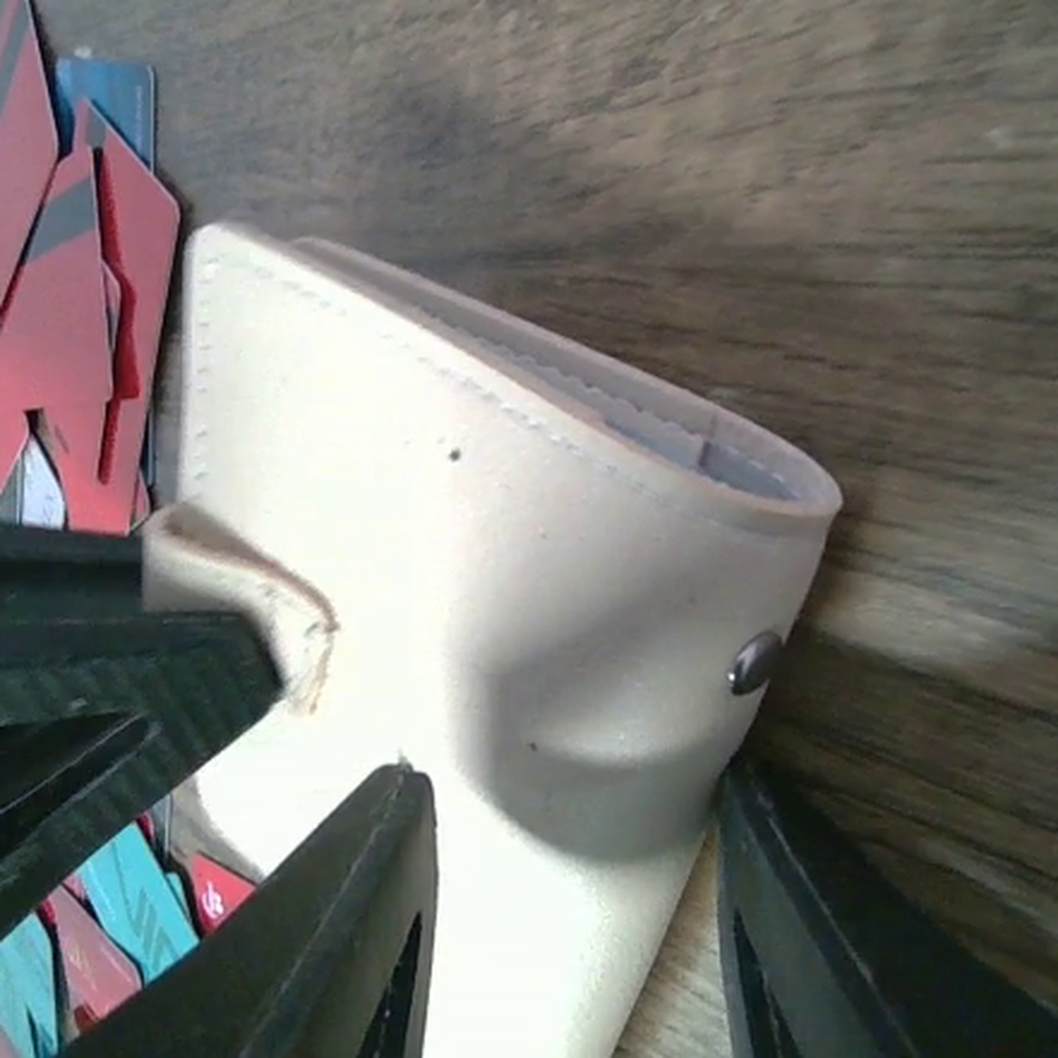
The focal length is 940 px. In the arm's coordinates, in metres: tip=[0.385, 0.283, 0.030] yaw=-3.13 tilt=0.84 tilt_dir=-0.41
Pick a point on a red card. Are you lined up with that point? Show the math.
Red card: pixel (15, 140)
Going straight down, the gripper lands at: (577, 820)
Offset right in the picture: about -0.207 m
Offset up in the picture: about 0.101 m
Picture right, in the arm's axes = (cos(yaw), sin(yaw)) = (cos(-3.13), sin(-3.13)) = (-1.000, -0.012)
Picture up, in the arm's axes = (-sin(yaw), cos(yaw)) = (0.012, -1.000)
Move = offset right * picture right + offset up * picture up = -0.207 * (-1.000, -0.012) + 0.101 * (0.012, -1.000) = (0.208, -0.099) m
New position = tip + move = (0.385, 0.283) + (0.208, -0.099) = (0.593, 0.184) m
Distance to move = sqrt(0.208^2 + (-0.099)^2) = 0.230 m
Lined up (within 0.02 m)? 0.230 >= 0.02, so no
